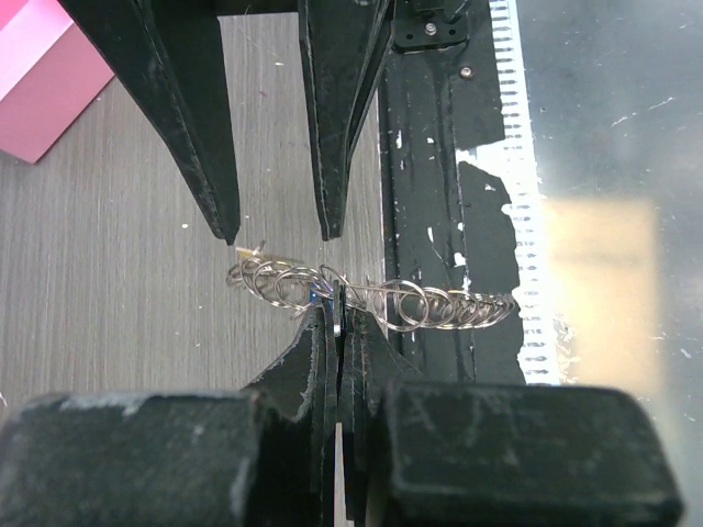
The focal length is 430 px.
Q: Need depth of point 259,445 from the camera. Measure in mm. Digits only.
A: 35
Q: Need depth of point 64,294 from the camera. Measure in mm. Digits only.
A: 415
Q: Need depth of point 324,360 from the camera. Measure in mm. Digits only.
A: 98
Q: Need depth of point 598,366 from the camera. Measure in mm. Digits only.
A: 352
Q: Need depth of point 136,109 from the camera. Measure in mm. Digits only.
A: 436
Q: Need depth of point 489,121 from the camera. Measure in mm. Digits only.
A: 392
